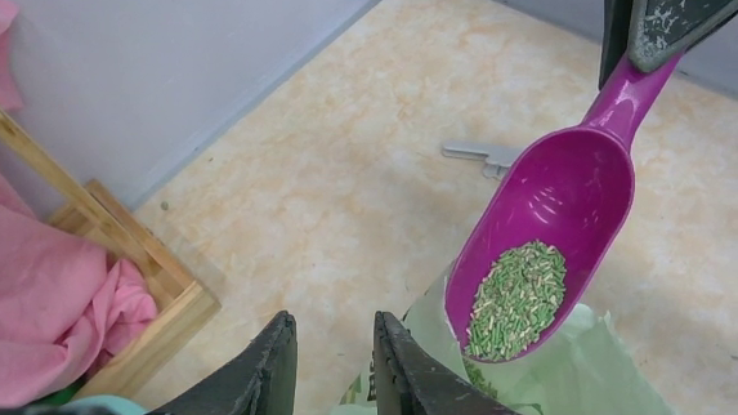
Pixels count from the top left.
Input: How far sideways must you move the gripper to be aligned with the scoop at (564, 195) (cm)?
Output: 11.5 cm right.
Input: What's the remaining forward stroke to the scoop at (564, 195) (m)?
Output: 0.107 m.
